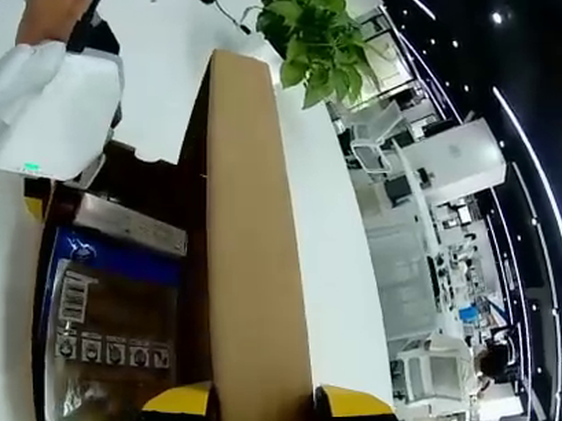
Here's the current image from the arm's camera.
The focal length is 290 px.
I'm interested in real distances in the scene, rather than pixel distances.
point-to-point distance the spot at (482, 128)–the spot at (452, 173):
119.3 centimetres.
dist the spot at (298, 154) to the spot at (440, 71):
585.3 centimetres.
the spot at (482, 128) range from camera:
412.9 centimetres.
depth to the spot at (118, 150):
23.3 centimetres.
